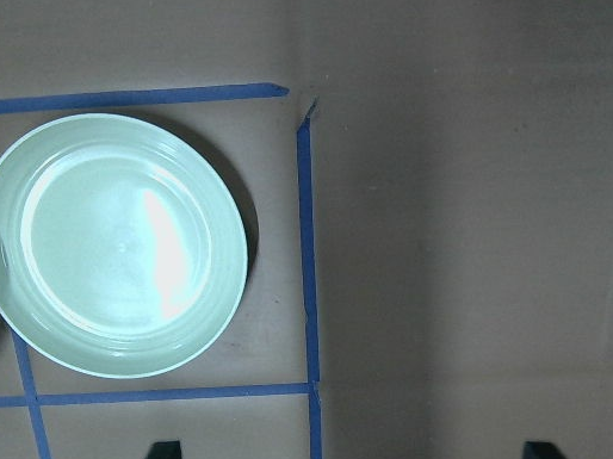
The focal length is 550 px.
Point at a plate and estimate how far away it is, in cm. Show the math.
Location: (112, 239)
Edges: (111, 115), (111, 377)
Apparent size = 377 - 115 = 262 px
Physical size ≈ 19.8 cm
Depth = focal length * physical size / apparent size = 550 * 19.8 / 262 = 41.6 cm
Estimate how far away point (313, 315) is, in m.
0.440
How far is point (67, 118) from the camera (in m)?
0.378
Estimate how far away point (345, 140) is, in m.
0.401
